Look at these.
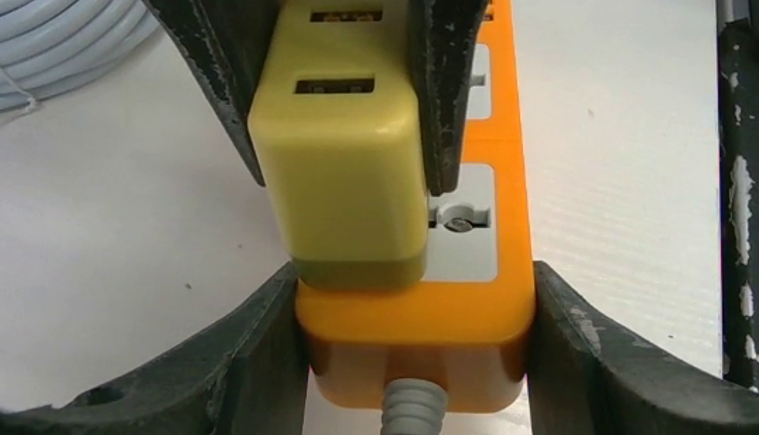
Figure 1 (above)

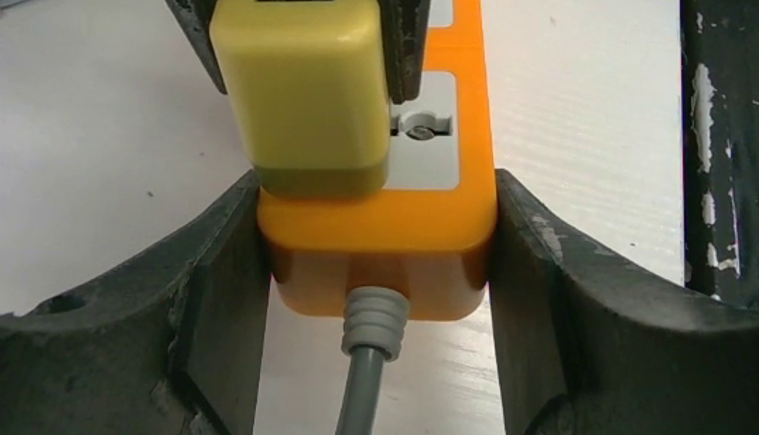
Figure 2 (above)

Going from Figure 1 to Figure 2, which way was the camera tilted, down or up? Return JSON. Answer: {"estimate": "down"}
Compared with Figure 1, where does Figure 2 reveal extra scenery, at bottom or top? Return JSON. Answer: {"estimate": "bottom"}
